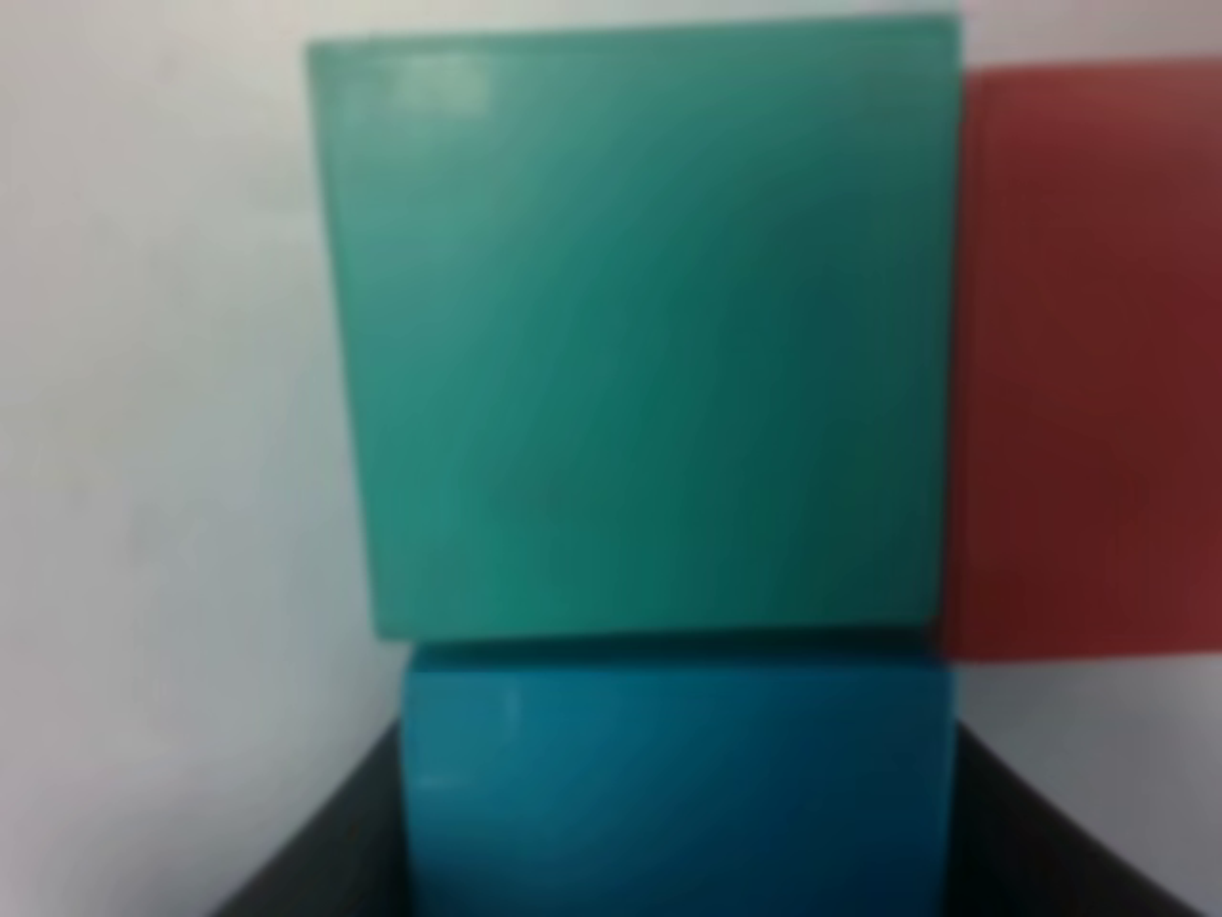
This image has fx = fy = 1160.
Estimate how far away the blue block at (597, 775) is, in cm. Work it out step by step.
Actual span ~ 4.2 cm
Edges: (403, 775), (951, 775)
Span in pixels = 951 - 403 = 548 px
Distance = focal length * actual span / span in pixels = 1160 * 4.2 / 548 = 8.9 cm
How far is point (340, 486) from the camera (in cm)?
11.5
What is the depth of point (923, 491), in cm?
8.0
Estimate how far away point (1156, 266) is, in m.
0.074
